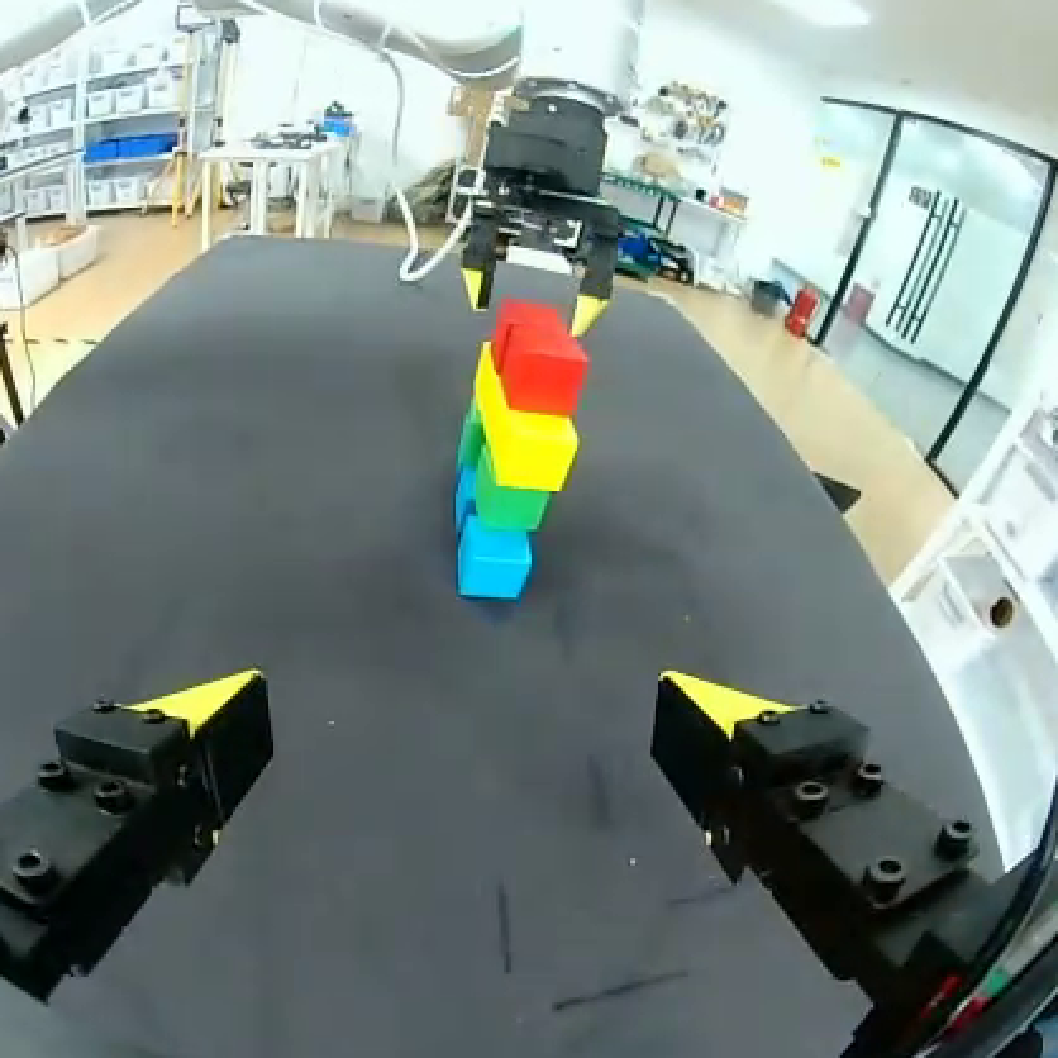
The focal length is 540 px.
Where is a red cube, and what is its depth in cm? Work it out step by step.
Location: (547, 365)
Opposite edges: (505, 362), (586, 373)
Span in pixels = sqrt((586 - 505)**2 + (373 - 362)**2) = 82 px
True span ~ 3.6 cm
Distance from the camera = focal length * true span / span in pixels = 540 * 3.6 / 82 = 23.7 cm
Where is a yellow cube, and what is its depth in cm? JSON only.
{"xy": [530, 446], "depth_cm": 23.1}
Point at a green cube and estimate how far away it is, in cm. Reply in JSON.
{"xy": [502, 510], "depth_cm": 25.4}
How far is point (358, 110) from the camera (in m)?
3.257
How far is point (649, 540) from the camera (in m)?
0.327
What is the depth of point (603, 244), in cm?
37.9
